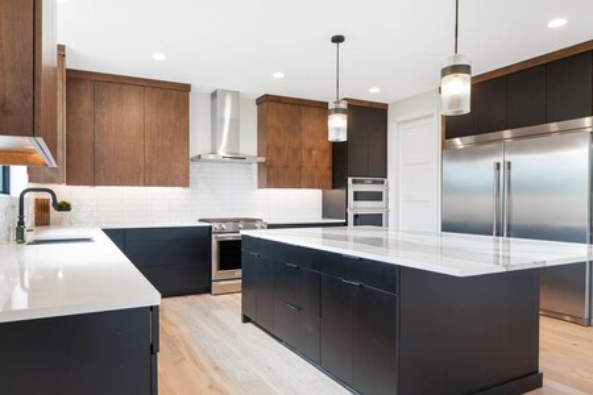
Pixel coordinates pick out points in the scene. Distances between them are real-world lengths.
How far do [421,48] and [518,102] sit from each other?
4.12 feet

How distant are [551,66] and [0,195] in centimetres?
475

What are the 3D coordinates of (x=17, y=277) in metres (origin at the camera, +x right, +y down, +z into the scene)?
(-0.97, 0.28, 1.32)

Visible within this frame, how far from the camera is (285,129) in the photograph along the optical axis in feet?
18.3

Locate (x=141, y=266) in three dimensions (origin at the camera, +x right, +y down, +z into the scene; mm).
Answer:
(-1720, 766, 4305)

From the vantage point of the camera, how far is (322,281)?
2.52 m

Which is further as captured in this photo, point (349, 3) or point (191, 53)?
point (191, 53)

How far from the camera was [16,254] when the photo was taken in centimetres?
187

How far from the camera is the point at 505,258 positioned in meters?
1.76

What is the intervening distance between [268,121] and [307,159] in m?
0.79

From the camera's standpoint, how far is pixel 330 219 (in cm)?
603

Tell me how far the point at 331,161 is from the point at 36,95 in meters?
5.12

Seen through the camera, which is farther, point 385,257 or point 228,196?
point 228,196

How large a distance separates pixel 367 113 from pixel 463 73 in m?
3.68

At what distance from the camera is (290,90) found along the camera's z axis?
529 centimetres

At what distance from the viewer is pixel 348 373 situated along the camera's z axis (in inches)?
90.1

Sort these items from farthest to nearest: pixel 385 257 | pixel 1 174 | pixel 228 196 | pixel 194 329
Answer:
pixel 228 196 > pixel 194 329 > pixel 1 174 > pixel 385 257

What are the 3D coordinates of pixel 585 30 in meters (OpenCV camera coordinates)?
(2.42, -1.40, 3.67)

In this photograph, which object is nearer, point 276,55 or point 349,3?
point 349,3

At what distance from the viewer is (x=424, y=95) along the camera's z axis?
5.52 m

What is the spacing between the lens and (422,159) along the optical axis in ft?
18.4

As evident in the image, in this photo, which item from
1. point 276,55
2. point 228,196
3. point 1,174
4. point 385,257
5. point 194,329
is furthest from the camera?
point 228,196

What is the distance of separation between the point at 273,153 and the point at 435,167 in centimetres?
211
